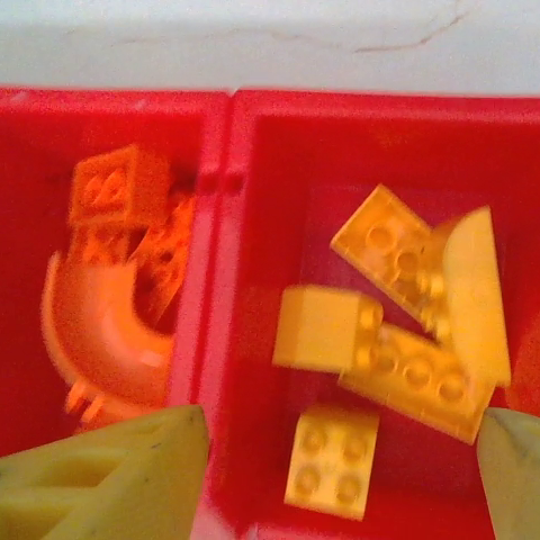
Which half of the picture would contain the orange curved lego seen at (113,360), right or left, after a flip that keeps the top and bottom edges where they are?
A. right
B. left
A
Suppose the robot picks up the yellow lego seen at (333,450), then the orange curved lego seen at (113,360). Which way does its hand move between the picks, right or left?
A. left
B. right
A
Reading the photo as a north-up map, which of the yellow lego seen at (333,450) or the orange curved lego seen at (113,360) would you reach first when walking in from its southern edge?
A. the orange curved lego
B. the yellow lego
B
